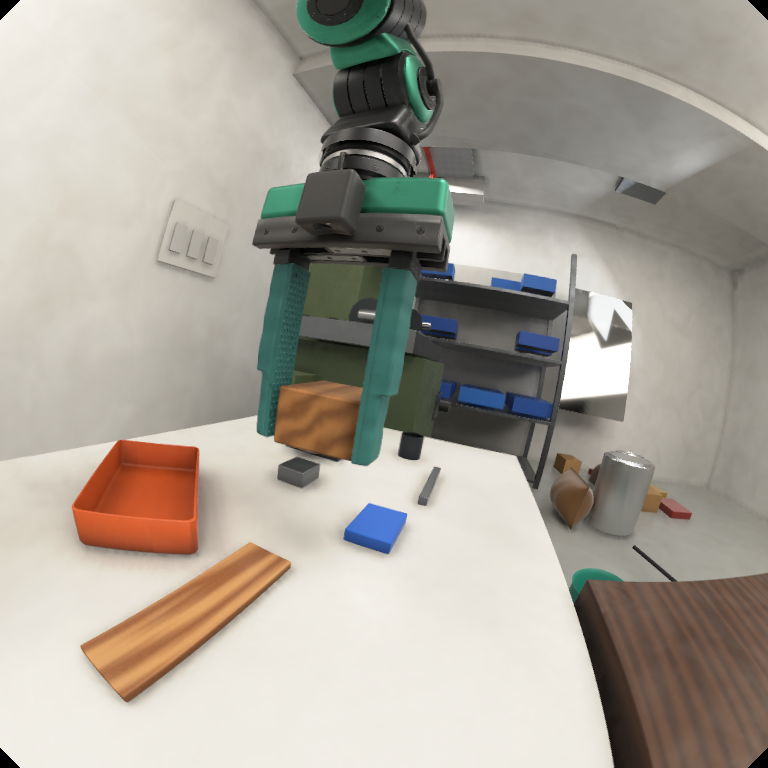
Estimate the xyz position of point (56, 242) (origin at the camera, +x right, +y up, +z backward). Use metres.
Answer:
(-1.353, 0.585, -0.715)

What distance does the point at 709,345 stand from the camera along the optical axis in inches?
109.73

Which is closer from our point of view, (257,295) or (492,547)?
(492,547)

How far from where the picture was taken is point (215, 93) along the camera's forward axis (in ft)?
3.736

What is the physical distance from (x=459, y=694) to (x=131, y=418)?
5.924 feet

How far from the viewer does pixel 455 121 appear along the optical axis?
6.699 feet

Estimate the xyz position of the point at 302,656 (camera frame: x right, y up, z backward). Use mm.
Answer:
(-62, -207, -175)

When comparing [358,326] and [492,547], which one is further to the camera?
[358,326]

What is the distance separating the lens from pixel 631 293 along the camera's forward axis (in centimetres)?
317.0

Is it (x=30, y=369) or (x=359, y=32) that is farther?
(x=30, y=369)

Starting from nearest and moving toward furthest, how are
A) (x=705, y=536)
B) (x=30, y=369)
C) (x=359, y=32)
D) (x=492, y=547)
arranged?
(x=359, y=32)
(x=492, y=547)
(x=30, y=369)
(x=705, y=536)

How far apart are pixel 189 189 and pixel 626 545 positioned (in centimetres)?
350.3

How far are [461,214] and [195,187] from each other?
3.434 meters

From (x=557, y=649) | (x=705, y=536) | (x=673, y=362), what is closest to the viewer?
(x=557, y=649)

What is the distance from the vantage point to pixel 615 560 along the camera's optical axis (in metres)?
1.365

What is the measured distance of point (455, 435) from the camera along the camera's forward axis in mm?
3672

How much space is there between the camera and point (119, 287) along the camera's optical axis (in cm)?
110.5

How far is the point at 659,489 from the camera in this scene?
252.3 centimetres

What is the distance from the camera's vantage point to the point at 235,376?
2096mm

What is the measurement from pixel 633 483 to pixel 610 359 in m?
1.888

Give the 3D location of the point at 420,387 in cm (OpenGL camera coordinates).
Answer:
(14.8, -1.4, -128.3)

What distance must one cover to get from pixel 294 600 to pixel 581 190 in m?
4.227

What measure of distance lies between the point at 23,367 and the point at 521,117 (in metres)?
3.480
